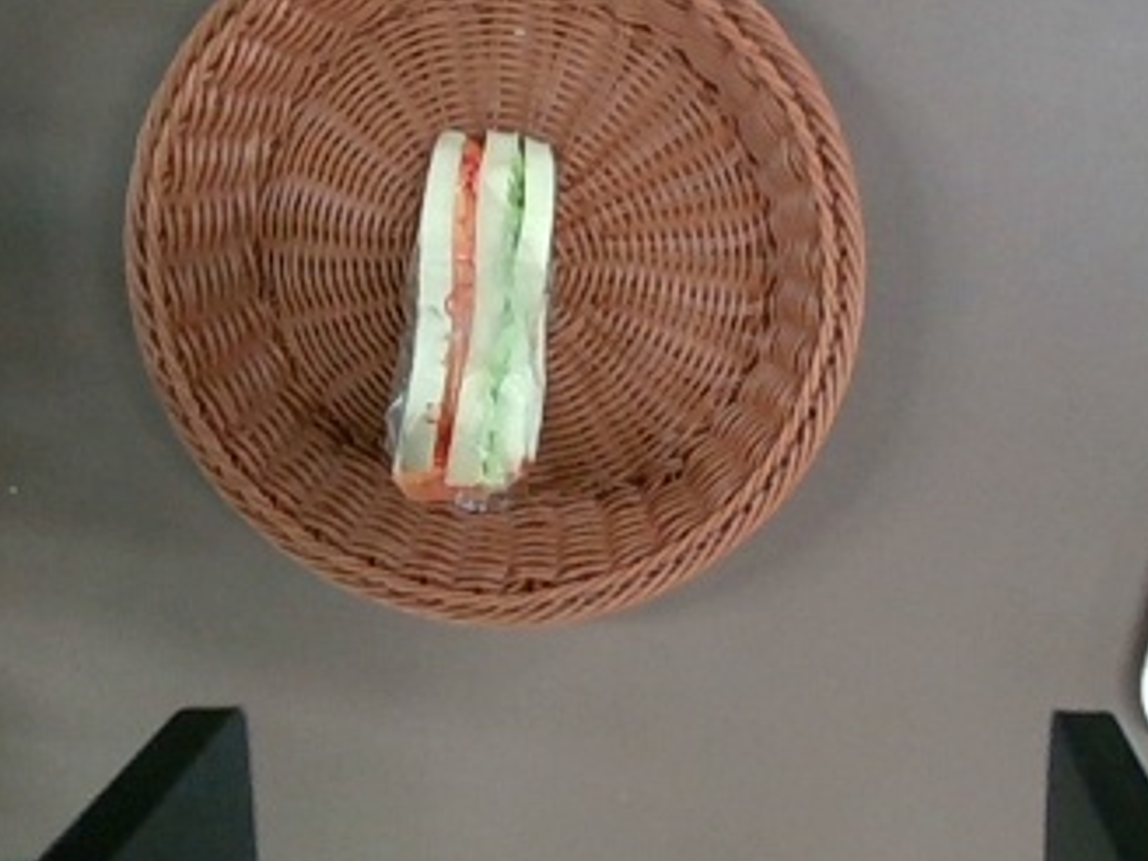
the sandwich located at <467, 418> width (real) ... 1.9 inches
